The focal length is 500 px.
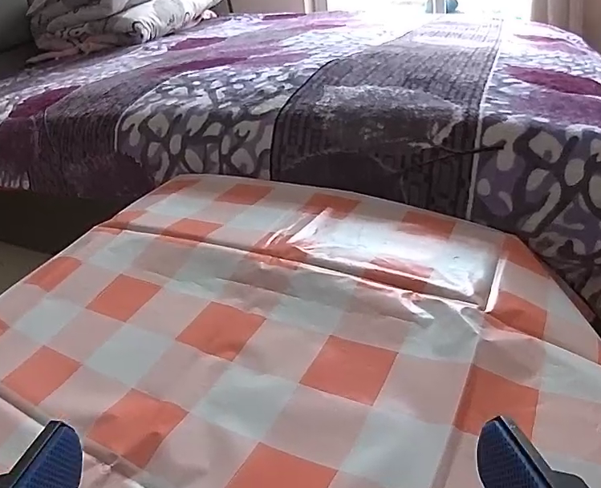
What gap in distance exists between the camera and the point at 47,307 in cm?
43.6

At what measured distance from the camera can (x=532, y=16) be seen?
2006 mm

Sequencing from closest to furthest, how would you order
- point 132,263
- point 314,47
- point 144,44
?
point 132,263 < point 314,47 < point 144,44

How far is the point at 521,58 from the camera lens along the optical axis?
0.890 meters

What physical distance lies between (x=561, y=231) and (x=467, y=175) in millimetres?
128

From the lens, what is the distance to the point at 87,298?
445 mm

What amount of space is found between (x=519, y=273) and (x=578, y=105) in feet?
1.113

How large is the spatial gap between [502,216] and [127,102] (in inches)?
24.47

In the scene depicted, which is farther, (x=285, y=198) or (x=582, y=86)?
(x=582, y=86)

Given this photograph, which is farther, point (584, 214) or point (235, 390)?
point (584, 214)

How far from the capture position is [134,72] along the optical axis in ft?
3.371

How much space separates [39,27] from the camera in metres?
1.651

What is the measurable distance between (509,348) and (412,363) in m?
0.077

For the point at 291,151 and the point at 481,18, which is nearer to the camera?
the point at 291,151

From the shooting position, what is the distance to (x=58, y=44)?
167.0cm

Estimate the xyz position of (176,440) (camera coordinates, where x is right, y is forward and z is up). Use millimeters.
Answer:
(-82, 301, -129)

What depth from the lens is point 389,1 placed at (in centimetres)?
247.8

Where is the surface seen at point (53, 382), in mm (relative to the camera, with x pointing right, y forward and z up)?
(-199, 351, -109)

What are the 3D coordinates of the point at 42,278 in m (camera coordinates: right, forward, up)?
(-0.276, 0.477, -0.032)

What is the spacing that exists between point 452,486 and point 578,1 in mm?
2402

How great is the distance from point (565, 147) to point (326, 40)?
2.558 feet

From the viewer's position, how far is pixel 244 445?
0.979ft

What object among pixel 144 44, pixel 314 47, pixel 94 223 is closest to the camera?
pixel 94 223
